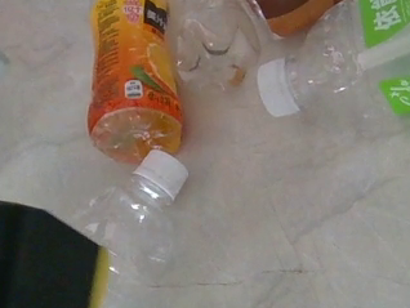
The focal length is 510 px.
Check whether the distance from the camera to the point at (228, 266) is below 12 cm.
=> no
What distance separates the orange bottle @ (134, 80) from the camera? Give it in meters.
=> around 0.328 m
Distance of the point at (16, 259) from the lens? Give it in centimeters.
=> around 17.6 cm
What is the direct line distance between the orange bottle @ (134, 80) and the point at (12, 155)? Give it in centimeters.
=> around 21.3 cm
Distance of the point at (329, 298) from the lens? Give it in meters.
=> around 0.253 m
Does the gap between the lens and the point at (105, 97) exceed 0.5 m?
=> no
